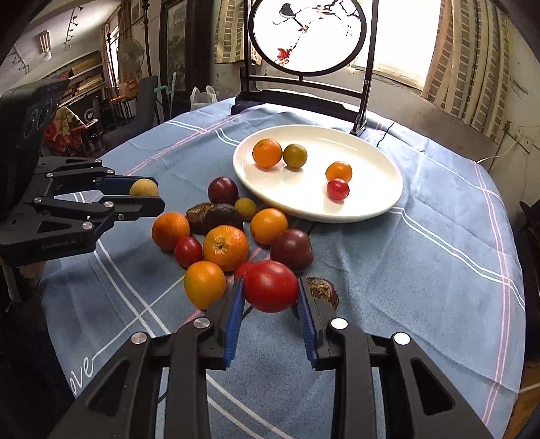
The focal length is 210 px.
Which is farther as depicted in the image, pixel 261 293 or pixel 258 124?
pixel 258 124

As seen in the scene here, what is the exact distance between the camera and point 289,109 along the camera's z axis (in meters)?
0.558

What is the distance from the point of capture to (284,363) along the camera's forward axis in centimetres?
14.0

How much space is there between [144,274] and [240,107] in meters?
0.535

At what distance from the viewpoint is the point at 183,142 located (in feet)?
1.364

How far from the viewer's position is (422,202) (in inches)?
11.46

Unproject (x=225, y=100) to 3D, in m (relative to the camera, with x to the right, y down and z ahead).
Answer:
(-0.148, -0.403, 0.626)

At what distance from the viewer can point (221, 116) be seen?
53.3 centimetres

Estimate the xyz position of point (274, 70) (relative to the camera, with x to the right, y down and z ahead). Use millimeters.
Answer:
(25, -992, 1154)

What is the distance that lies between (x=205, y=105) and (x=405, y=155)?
4.022 feet

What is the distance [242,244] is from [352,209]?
0.498 ft

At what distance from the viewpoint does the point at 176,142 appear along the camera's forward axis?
0.414 meters

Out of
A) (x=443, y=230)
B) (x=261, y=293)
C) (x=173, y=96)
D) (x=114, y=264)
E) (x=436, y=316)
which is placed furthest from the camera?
(x=173, y=96)

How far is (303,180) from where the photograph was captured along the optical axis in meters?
0.302

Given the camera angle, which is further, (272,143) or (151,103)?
(151,103)

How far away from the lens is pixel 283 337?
15.6 cm

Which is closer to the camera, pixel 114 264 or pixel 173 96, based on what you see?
pixel 114 264

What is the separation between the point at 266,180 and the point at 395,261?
201 mm

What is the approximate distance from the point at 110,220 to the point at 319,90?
1.281 m

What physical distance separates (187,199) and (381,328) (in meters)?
0.280

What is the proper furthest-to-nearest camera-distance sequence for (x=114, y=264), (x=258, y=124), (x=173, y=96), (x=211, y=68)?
(x=173, y=96), (x=211, y=68), (x=258, y=124), (x=114, y=264)

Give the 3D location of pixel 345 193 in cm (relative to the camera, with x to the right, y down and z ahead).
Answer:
(9.5, -3.4, 25.6)

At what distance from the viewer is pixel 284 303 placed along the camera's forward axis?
0.105m
